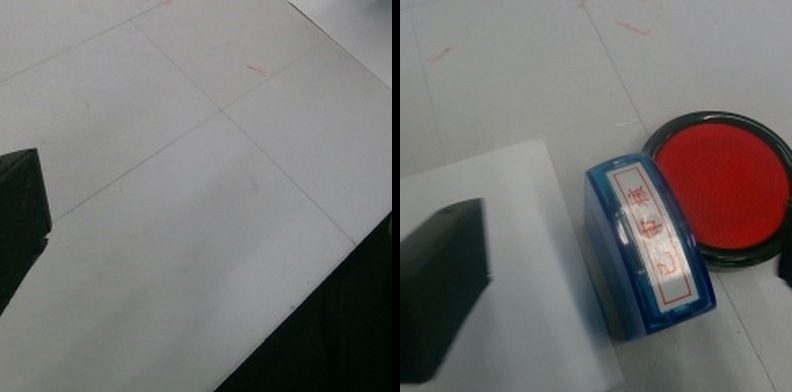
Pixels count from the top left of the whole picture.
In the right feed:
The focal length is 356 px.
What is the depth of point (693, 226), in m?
0.136
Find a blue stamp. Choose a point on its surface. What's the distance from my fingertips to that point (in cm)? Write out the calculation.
Where the fingertips would meet: at (628, 216), depth ≈ 11.2 cm
Blue stamp: at (650, 245), depth ≈ 8.7 cm
Forward = object depth - fingertip depth = 8.7 - 11.2 = -2.5 cm
Right of the fingertips ≈ 0.3 cm
Down from the fingertips ≈ 0.6 cm
Total distance = √(forward² + right² + down²) = √((-2.5)² + 0.3² + 0.6²) = 2.6 cm
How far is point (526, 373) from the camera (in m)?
0.128
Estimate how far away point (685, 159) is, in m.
0.148
